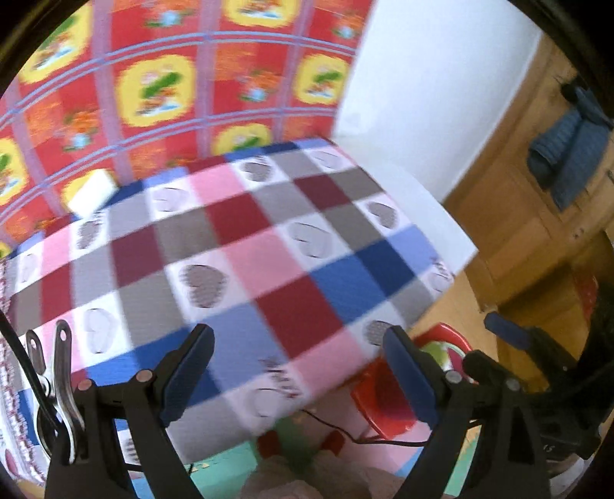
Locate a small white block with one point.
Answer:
(92, 192)

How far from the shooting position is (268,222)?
311 millimetres

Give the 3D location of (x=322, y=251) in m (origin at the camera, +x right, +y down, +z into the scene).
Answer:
(0.033, -0.013, 0.300)

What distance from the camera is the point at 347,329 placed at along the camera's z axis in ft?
0.823

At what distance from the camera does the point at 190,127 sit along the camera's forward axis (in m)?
0.304

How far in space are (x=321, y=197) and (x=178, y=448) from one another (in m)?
0.378

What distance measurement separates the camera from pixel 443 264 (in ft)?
1.099

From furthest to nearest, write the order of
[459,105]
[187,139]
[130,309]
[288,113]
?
[459,105] → [288,113] → [187,139] → [130,309]

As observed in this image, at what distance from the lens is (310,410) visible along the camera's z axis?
0.829m

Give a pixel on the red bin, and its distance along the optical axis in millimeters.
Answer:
[388,399], 640 millimeters

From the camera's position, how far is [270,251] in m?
0.287

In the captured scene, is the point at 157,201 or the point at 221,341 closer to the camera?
the point at 221,341

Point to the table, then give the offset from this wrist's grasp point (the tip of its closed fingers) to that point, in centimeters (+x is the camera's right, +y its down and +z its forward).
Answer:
(237, 269), offset (-6.9, -2.7, 13.6)

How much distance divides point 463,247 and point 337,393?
0.794 metres

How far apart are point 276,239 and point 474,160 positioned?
1671mm

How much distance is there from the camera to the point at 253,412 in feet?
0.615

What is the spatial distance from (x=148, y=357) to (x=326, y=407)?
0.873 meters

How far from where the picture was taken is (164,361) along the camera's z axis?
0.254 feet

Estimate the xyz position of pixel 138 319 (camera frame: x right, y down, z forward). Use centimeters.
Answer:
(-17.3, 6.2, 20.9)

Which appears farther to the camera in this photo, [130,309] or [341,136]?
[341,136]
